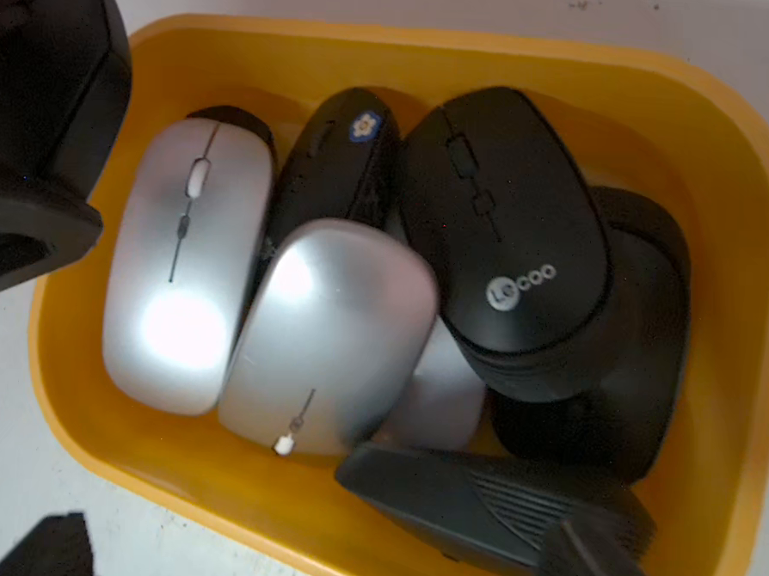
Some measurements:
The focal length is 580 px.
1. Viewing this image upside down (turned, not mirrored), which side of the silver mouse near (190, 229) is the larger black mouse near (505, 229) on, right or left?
left
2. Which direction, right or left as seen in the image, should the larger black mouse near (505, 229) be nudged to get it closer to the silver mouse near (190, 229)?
left
